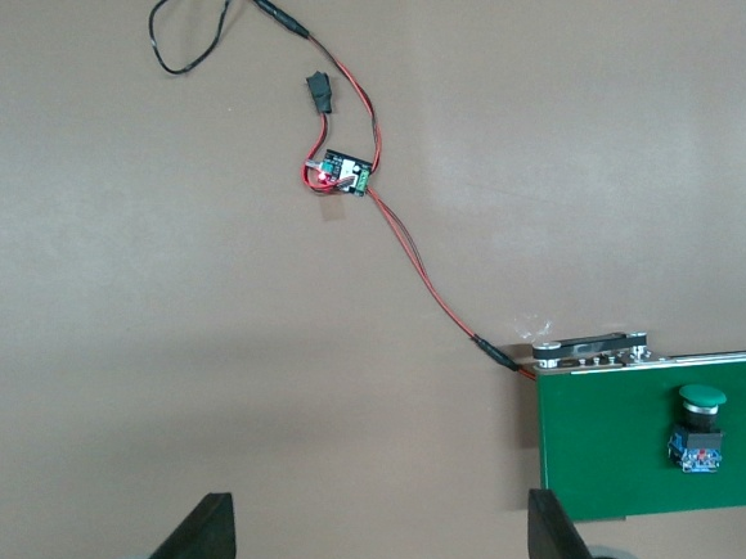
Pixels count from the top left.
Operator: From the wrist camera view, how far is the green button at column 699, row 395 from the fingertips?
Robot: 16.1 inches from the fingertips.
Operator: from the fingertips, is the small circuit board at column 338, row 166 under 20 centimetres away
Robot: no
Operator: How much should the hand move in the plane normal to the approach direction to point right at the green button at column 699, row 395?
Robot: In the gripper's frame, pointing the fingers straight at the green button at column 699, row 395 calls for a shift of 10.8 inches right and 1.6 inches down.
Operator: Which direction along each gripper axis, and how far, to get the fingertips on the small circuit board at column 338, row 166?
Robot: Go 2.7 inches left, 7.1 inches up and 14.0 inches forward.
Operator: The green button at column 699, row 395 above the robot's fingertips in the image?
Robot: Yes.
